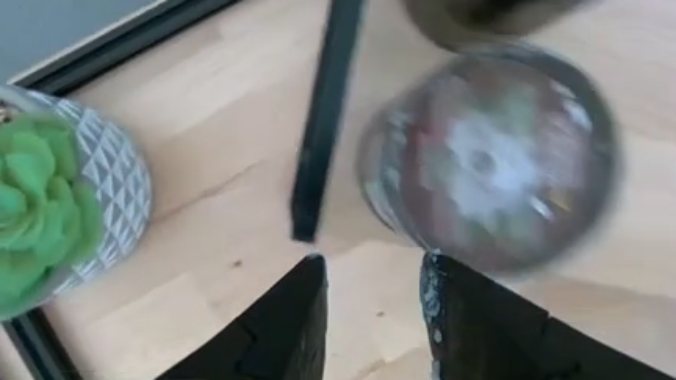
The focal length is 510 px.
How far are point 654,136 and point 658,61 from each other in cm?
3.8

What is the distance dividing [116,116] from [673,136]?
0.36 metres

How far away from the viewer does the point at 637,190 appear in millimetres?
259

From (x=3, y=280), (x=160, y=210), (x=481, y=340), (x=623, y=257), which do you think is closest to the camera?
(x=481, y=340)

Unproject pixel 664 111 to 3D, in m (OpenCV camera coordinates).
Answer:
(0.164, -0.040, 0.258)

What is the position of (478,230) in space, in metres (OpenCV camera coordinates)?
(0.047, 0.014, 0.174)

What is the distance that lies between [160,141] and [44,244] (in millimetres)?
161

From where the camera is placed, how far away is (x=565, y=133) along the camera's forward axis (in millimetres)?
170

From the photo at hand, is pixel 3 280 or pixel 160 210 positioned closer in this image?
pixel 3 280

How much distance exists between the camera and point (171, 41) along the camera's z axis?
1.246 ft

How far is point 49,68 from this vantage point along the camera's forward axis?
0.36m

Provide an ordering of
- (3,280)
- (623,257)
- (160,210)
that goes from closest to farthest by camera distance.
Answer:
(3,280) → (623,257) → (160,210)

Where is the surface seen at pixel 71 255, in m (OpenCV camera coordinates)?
(-0.129, 0.032, 0.240)

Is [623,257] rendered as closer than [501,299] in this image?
No

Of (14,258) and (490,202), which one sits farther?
(14,258)

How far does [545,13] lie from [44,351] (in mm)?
390

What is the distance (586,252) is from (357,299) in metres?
0.19

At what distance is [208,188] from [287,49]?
123 mm

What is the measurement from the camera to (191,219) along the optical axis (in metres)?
0.39

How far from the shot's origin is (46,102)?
26.9 cm

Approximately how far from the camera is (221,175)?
38.8 cm

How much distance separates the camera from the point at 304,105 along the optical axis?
15.32 inches

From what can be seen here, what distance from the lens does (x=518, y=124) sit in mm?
172
